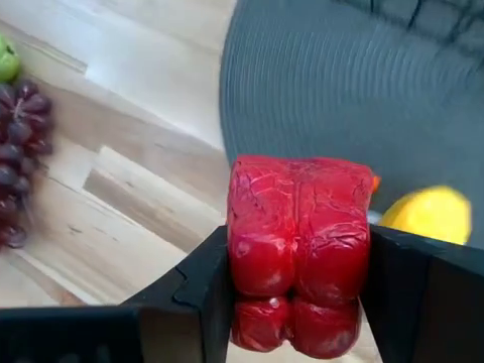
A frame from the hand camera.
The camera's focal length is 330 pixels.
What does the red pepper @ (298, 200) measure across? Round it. around 3 centimetres
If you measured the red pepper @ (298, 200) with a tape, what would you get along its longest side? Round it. around 5 centimetres
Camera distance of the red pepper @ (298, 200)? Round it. around 9 centimetres
